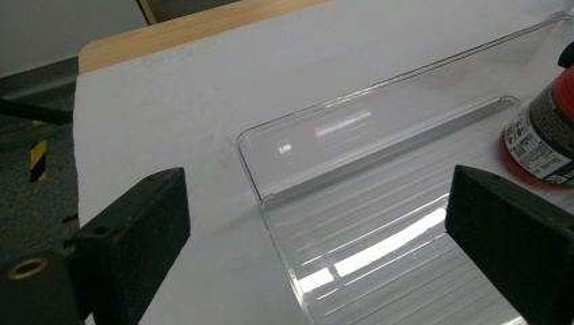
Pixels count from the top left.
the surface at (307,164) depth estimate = 9.5 inches
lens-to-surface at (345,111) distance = 10.7 inches
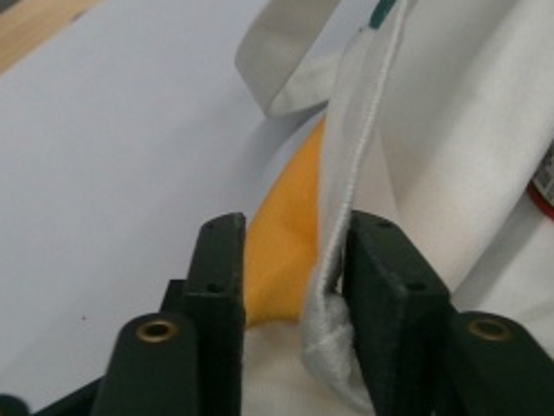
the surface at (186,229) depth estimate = 8.8 inches
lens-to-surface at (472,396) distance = 2.4 inches
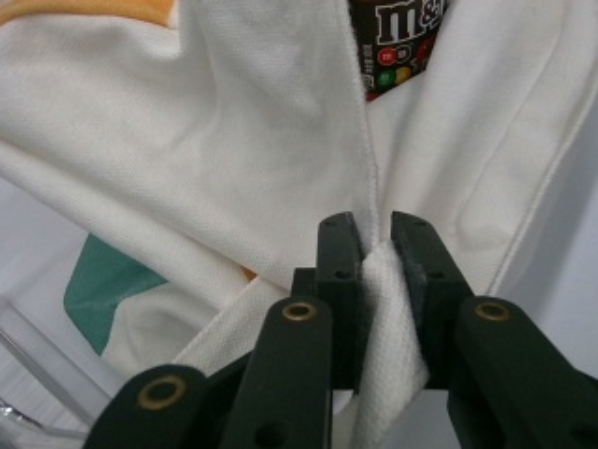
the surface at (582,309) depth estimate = 5.5 inches
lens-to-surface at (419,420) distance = 4.9 inches
